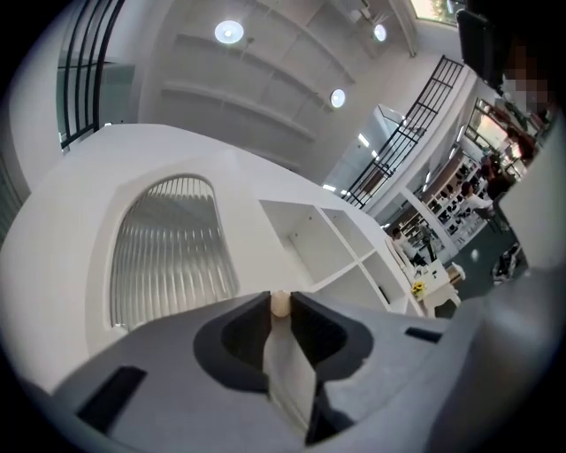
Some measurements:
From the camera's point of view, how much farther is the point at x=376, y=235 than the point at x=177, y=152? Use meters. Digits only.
0.9

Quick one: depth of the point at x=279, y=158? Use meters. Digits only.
5.2

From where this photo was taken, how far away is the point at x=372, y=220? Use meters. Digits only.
2.3

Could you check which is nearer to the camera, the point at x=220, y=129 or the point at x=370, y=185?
point at x=220, y=129

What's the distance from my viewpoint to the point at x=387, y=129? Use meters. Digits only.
4.7

